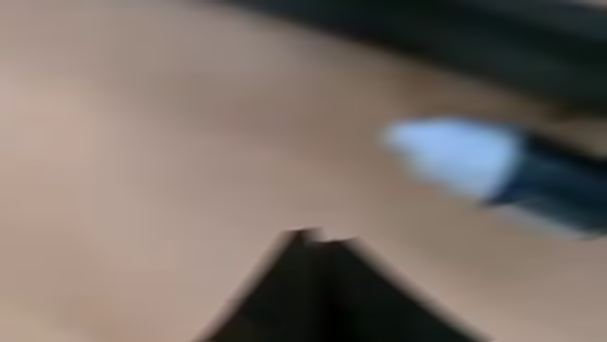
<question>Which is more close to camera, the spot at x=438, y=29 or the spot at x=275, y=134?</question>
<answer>spot at x=438, y=29</answer>
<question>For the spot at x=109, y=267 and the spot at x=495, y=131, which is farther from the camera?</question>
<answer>spot at x=109, y=267</answer>
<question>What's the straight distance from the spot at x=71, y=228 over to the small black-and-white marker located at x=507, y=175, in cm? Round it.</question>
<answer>11</answer>
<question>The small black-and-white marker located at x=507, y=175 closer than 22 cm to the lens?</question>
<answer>Yes.</answer>
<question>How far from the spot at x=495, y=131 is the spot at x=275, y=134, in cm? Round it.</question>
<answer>5</answer>
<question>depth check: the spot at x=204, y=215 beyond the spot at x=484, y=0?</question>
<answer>Yes.</answer>
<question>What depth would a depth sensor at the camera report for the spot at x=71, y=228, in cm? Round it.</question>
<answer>15</answer>
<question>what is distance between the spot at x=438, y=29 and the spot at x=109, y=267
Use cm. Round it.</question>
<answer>11</answer>
